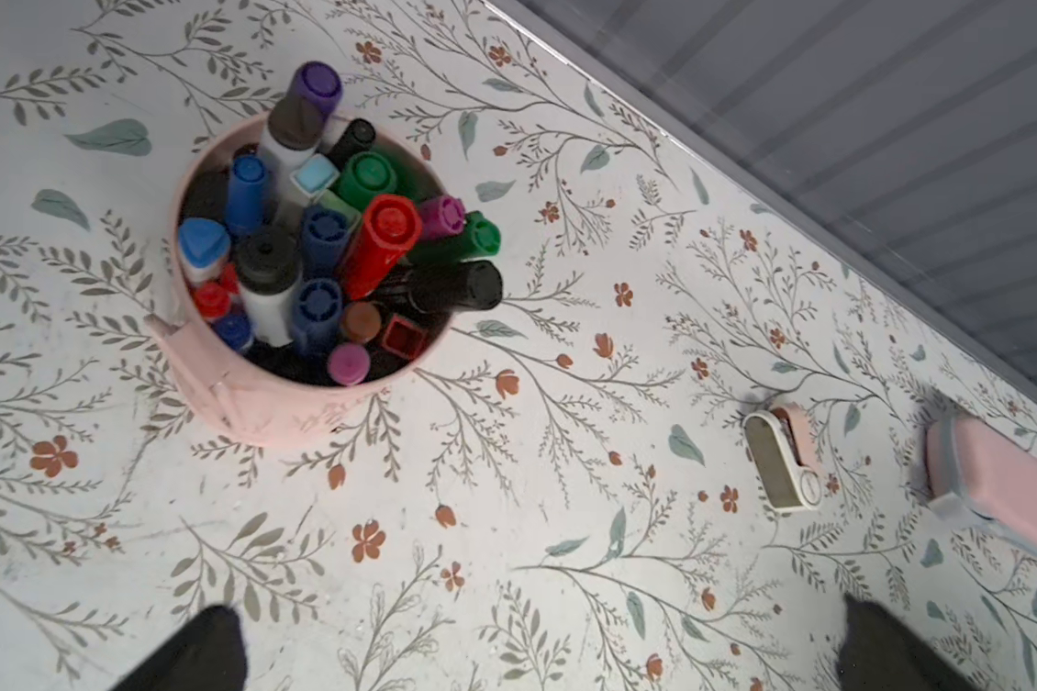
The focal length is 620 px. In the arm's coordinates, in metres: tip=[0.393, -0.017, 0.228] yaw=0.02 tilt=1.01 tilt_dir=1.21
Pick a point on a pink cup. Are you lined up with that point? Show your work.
Pink cup: pixel (235, 389)
Where the gripper would land if it went straight down: (282, 605)
Gap right in the picture ≈ -0.040 m
Gap up in the picture ≈ 0.060 m
Picture right, in the arm's axes = (cos(yaw), sin(yaw)) = (cos(0.02), sin(0.02)) = (1.000, 0.020)
Picture up, in the arm's axes = (-sin(yaw), cos(yaw)) = (-0.020, 1.000)
Move = gap right * picture right + gap up * picture up = -0.040 * (1.000, 0.020) + 0.060 * (-0.020, 1.000) = (-0.041, 0.059) m
New position = tip + move = (0.393, -0.017) + (-0.041, 0.059) = (0.352, 0.042) m
Distance to move = sqrt((-0.041)^2 + 0.059^2) = 0.072 m
Lined up (within 0.02 m)? 0.072 >= 0.02, so no
